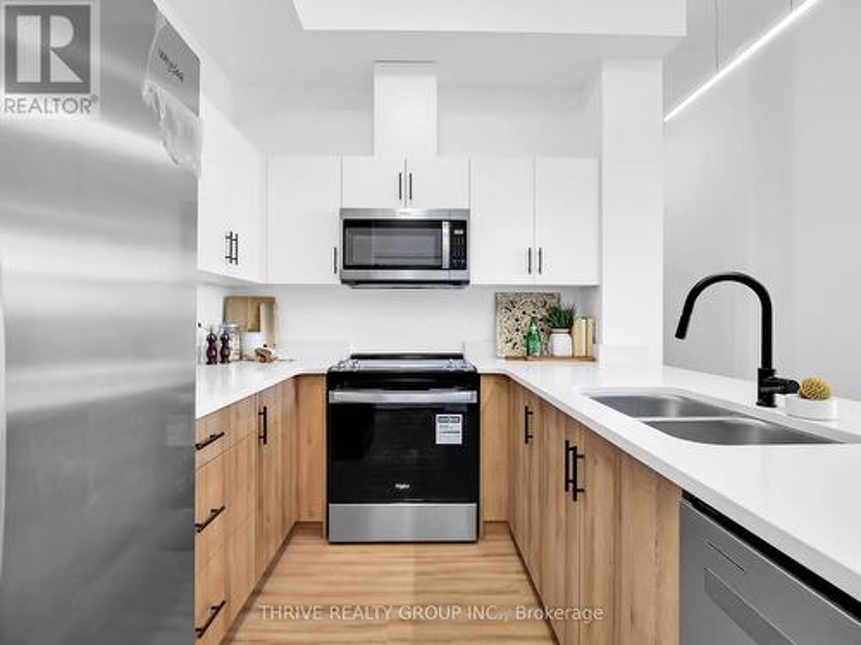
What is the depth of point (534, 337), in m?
3.262
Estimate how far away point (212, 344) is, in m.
2.807
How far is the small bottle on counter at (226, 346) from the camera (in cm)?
287.3
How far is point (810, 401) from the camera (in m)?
1.299
